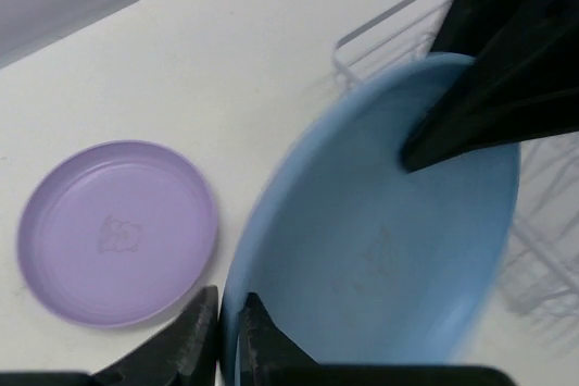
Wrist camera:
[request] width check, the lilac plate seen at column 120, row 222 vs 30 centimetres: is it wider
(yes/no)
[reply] no
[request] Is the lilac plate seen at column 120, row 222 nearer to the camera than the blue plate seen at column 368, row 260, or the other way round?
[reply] the blue plate
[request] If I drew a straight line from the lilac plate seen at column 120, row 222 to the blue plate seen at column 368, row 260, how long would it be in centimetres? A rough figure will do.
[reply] 31 centimetres
